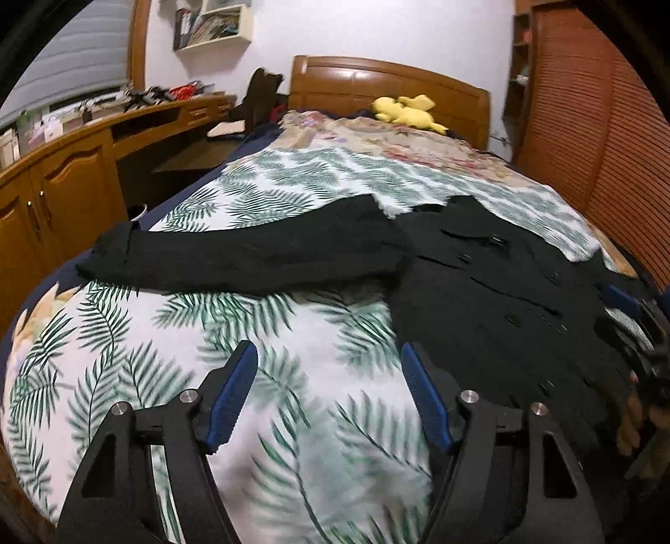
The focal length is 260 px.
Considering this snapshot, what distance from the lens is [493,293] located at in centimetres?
26.7

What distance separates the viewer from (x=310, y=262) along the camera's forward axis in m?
0.27

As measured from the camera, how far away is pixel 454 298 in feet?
0.82

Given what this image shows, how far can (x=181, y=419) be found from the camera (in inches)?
2.40

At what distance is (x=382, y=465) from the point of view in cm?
12.8

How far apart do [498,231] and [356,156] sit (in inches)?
19.00

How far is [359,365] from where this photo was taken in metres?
0.19

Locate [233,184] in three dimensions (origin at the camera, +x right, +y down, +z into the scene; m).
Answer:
(-0.195, -0.200, 0.475)

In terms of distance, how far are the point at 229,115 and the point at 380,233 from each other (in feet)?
4.97

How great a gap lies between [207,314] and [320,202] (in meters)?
0.28

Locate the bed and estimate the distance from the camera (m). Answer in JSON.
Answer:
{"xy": [126, 377], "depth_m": 0.153}

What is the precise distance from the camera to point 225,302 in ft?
0.76

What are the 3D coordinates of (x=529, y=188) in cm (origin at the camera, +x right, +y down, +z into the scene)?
(75.5, -35.7, 71.3)

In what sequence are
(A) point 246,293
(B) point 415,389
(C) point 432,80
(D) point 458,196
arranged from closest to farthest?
1. (B) point 415,389
2. (A) point 246,293
3. (D) point 458,196
4. (C) point 432,80

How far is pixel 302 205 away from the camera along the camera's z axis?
403 mm

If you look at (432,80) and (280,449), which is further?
(432,80)

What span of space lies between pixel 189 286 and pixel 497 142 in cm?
212.0

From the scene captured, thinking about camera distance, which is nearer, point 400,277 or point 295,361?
point 295,361
